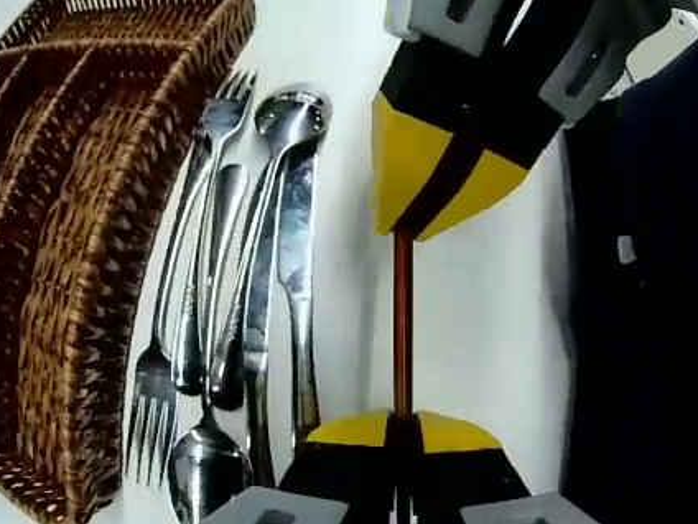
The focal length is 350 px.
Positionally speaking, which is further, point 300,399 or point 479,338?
point 479,338

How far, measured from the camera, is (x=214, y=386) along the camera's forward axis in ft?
0.50

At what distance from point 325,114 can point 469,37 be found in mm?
142

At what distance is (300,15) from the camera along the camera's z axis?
23.0cm

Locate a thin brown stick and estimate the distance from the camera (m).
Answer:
(402,325), 0.111 m

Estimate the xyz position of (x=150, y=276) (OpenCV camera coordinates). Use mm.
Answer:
(-105, 9, 162)

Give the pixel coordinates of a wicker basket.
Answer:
(41,226)

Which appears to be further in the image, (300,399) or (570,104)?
(300,399)

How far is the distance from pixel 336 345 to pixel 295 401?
0.04 meters

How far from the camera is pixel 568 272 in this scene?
0.20 m

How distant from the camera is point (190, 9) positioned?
20.4 cm

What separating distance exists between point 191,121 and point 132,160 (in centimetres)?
6.0

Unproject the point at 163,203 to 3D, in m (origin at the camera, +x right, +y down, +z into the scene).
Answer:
(-0.103, -0.030, 0.171)

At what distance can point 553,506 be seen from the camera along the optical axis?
45 millimetres

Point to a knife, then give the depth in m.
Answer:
[298, 292], 0.174 m

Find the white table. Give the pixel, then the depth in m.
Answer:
(354, 12), 0.241 m

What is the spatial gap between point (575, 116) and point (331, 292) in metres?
0.14

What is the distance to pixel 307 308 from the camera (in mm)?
173

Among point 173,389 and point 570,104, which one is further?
point 173,389

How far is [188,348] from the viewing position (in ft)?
0.51

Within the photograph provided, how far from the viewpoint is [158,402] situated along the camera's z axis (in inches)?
5.72
